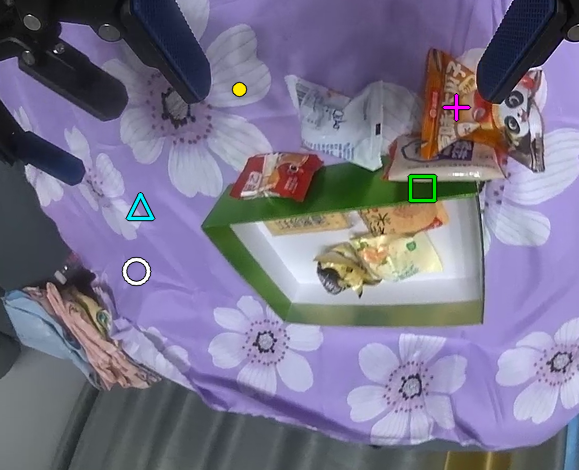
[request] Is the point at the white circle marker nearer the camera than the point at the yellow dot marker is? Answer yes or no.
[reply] no
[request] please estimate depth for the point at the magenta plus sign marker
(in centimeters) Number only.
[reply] 17.7
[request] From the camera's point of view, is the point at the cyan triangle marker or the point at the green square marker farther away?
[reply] point at the cyan triangle marker
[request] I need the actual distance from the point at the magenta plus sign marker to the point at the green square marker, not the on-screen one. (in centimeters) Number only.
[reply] 6.6
